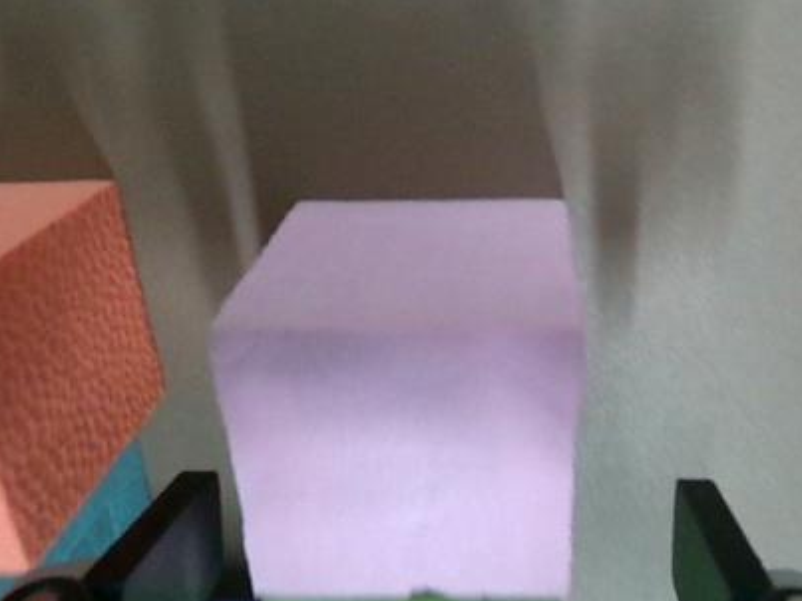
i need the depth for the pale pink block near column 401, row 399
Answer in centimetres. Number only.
12.5
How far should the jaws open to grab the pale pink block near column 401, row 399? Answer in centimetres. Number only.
5.8
